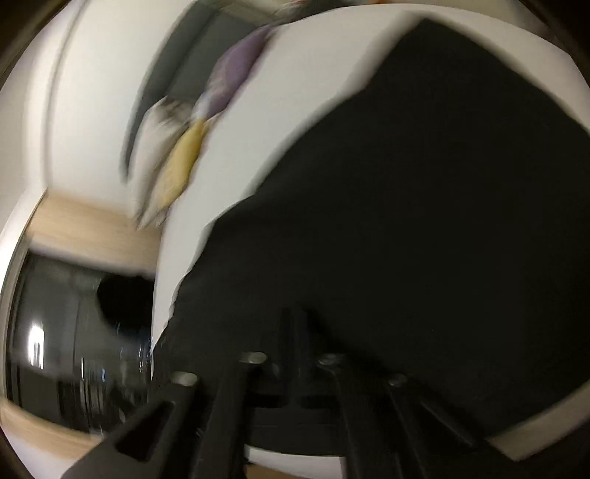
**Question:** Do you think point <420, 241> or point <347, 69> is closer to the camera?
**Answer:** point <420, 241>

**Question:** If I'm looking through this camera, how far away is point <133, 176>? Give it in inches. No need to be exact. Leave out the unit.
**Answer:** 45

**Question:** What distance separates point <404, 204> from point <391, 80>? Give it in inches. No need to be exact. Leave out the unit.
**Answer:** 4

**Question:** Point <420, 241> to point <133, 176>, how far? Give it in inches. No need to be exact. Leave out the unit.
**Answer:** 63

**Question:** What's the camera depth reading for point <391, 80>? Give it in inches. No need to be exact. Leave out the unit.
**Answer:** 5

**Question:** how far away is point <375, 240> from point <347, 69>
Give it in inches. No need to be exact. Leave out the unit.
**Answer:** 8

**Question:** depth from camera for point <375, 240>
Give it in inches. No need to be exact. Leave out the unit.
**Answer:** 5

